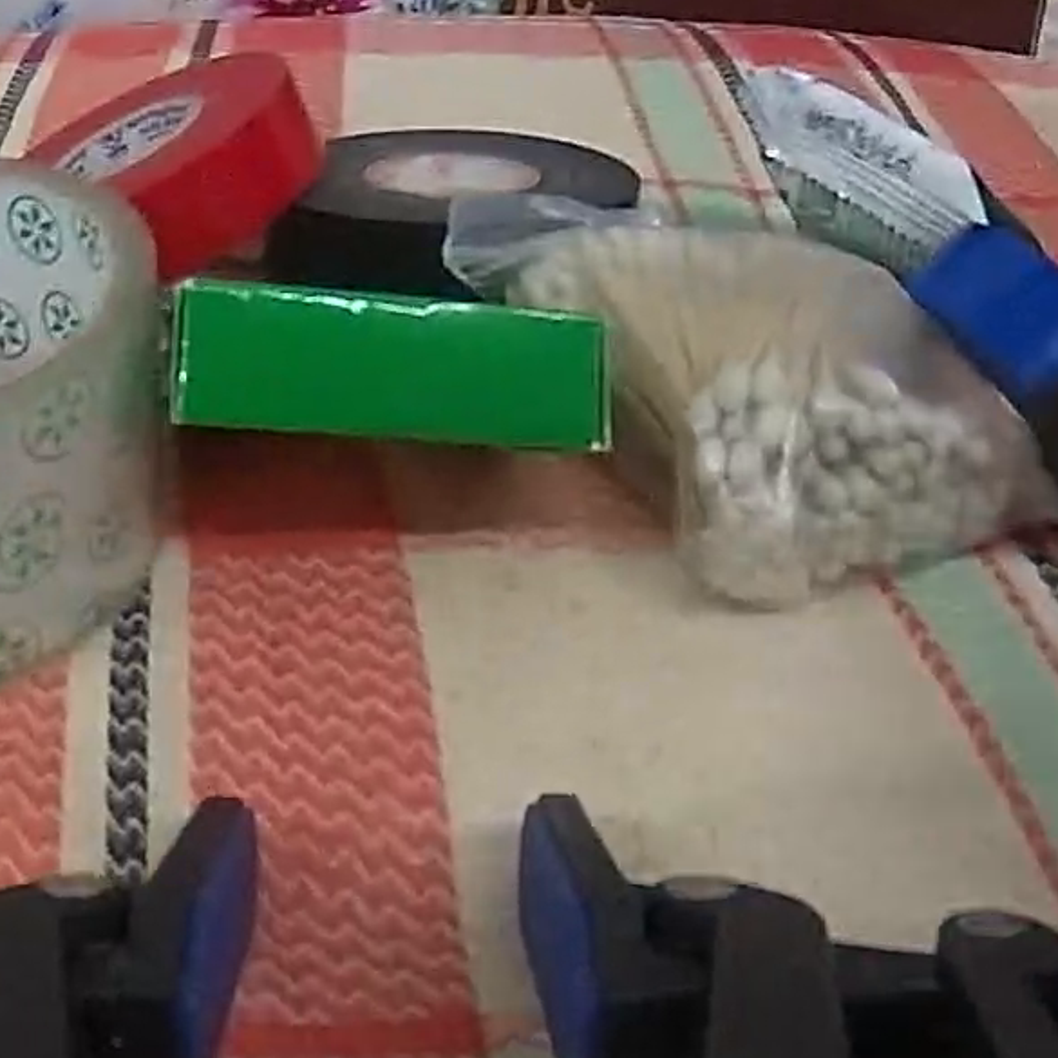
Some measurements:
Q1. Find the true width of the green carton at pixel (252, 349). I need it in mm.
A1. ~19 mm

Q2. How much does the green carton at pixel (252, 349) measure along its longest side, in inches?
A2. ~2.3 in

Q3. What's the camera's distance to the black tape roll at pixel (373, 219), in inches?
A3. ~9.4 in

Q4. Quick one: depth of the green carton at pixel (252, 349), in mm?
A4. ~175 mm

